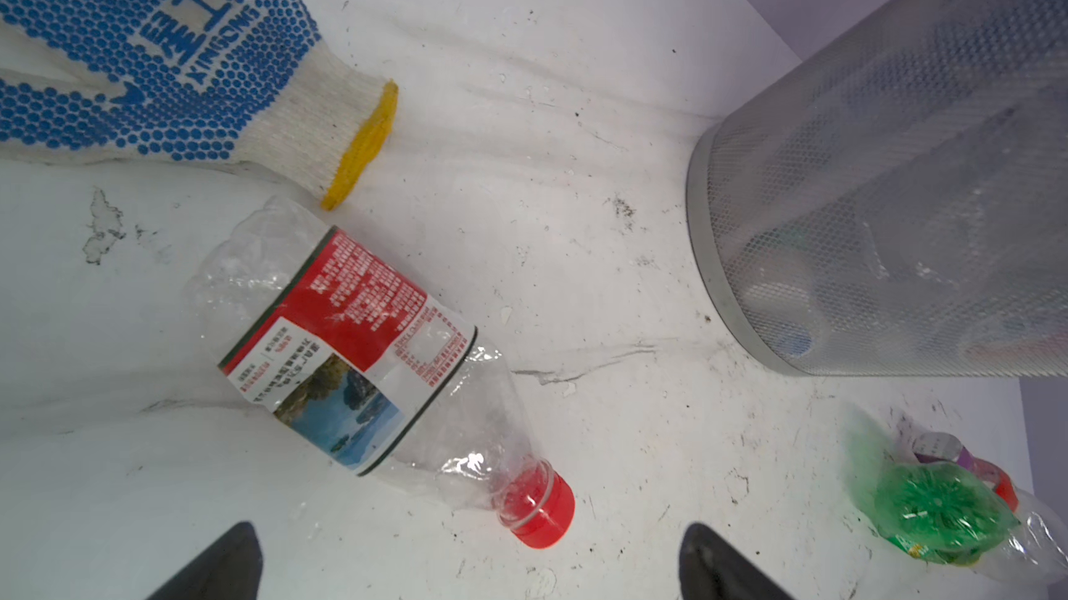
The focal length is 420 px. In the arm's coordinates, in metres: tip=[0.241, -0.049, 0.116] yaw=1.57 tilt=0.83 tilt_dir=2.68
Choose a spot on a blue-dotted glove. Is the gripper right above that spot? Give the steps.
Blue-dotted glove: pixel (182, 31)
Where the gripper would land: (367, 493)
Gap right in the picture ~ -0.093 m
Gap up in the picture ~ 0.182 m
Picture right, in the arm's axes = (cos(yaw), sin(yaw)) = (cos(1.57), sin(1.57)) = (0.001, 1.000)
Picture up, in the arm's axes = (-sin(yaw), cos(yaw)) = (-1.000, 0.001)
Move = gap right * picture right + gap up * picture up = -0.093 * (0.001, 1.000) + 0.182 * (-1.000, 0.001) = (-0.182, -0.093) m
Target = tip + move = (0.241, -0.049) + (-0.182, -0.093) = (0.059, -0.142) m
Distance to move = sqrt((-0.182)**2 + (-0.093)**2) = 0.204 m
Lined up (within 0.02 m)? 0.204 >= 0.02, so no
